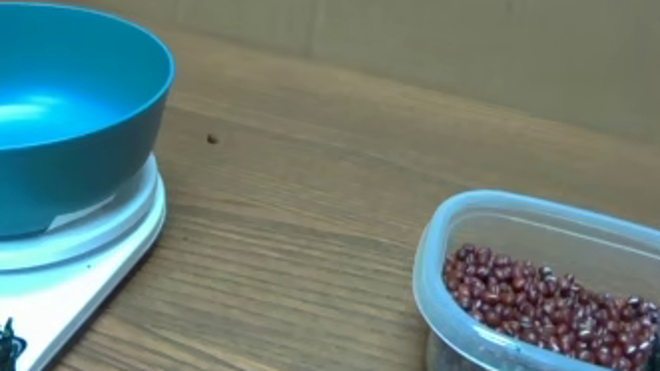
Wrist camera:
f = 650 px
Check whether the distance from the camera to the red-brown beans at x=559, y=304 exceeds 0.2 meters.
yes
